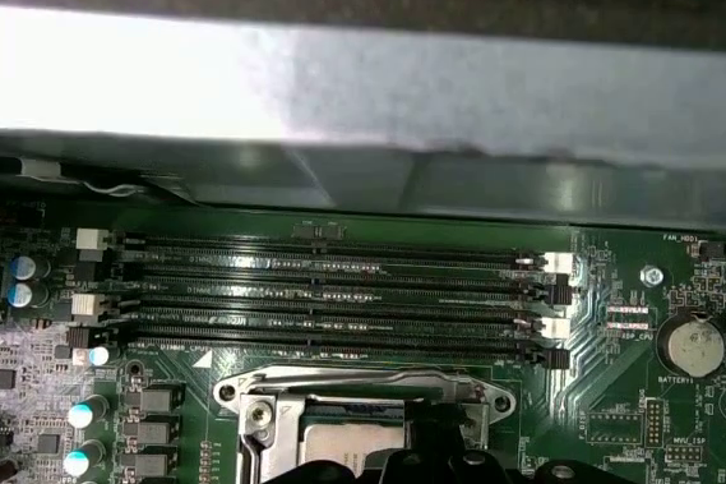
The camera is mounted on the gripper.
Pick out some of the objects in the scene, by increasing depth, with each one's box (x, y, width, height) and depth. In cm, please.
silver screw: [551, 465, 24, 15], 10.7 cm
silver screw: [463, 452, 23, 14], 11.3 cm
silver cylindrical capacitor: [68, 395, 40, 34], 16.1 cm
silver cylindrical capacitor: [9, 255, 42, 26], 16.2 cm
silver cylindrical capacitor: [6, 282, 44, 26], 16.2 cm
silver cylindrical capacitor: [63, 439, 43, 39], 16.3 cm
silver screw: [248, 401, 25, 27], 16.7 cm
black memory slot: [128, 331, 408, 33], 16.8 cm
black memory slot: [133, 306, 388, 32], 16.9 cm
black memory slot: [129, 238, 411, 33], 17.1 cm
black memory slot: [140, 275, 398, 33], 17.1 cm
black memory slot: [143, 264, 394, 31], 17.2 cm
black memory slot: [142, 292, 393, 31], 17.3 cm
black memory slot: [122, 323, 410, 35], 17.3 cm
silver screw: [639, 264, 26, 25], 17.8 cm

